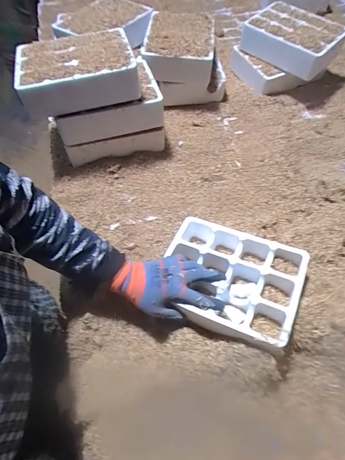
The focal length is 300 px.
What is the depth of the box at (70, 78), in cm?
66.1
